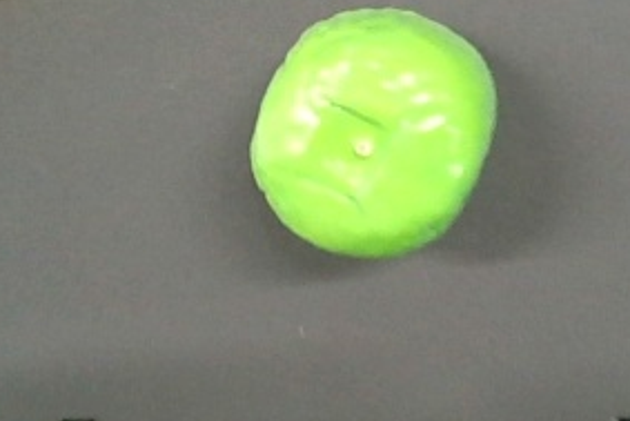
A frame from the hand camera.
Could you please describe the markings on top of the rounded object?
Thin, dark crease lines and a small pale dot

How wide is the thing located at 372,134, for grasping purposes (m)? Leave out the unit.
0.064

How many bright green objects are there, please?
Just one

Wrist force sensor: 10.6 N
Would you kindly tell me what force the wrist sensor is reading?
10.6 N

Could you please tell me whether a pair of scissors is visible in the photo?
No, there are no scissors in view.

